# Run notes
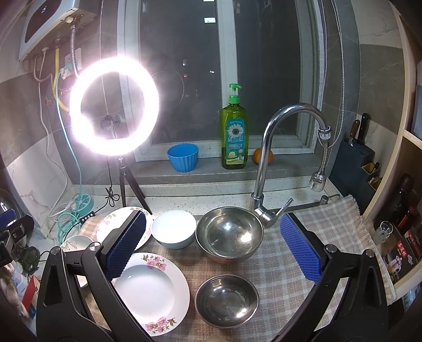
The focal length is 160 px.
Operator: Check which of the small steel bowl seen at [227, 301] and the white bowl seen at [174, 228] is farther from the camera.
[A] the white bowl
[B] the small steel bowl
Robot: [A]
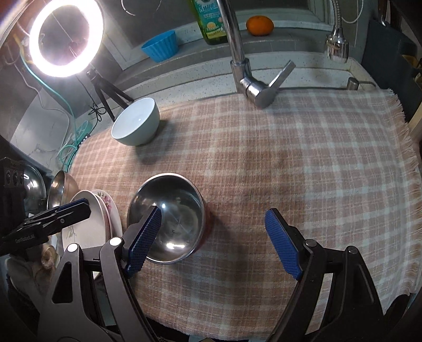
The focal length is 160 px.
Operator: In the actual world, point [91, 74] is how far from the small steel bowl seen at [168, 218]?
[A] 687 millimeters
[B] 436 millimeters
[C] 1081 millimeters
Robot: [B]
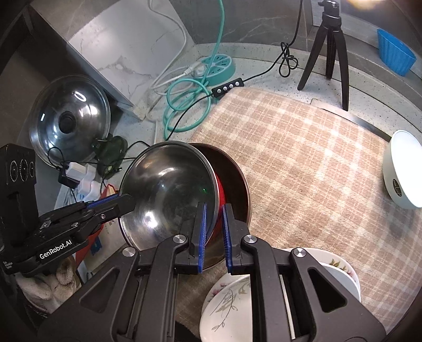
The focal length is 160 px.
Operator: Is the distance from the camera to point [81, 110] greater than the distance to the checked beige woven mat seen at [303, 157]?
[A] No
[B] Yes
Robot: [B]
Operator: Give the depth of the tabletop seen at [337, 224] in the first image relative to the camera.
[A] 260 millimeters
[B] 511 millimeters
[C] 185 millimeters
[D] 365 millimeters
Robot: [D]
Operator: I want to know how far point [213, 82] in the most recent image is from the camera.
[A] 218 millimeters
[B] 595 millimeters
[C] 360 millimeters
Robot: [C]
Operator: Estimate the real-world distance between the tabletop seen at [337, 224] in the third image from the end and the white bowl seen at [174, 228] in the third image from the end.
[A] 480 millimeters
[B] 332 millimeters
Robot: [A]
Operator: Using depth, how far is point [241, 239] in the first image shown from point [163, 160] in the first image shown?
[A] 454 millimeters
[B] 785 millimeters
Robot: [A]
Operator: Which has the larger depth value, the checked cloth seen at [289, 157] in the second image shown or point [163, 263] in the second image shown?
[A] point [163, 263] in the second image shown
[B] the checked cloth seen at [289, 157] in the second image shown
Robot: [B]
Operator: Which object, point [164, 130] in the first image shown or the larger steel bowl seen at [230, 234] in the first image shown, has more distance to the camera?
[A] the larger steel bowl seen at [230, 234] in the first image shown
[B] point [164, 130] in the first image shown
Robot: [B]
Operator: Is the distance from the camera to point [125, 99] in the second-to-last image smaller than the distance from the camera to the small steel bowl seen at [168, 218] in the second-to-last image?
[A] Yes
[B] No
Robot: [B]
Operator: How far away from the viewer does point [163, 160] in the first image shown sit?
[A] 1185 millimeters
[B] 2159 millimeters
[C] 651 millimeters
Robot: [C]
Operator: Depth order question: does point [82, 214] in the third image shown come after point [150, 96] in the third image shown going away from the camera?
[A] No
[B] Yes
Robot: [A]
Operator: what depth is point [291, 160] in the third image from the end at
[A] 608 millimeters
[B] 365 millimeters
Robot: [A]
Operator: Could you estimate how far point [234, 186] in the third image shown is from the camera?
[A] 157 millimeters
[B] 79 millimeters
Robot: [A]
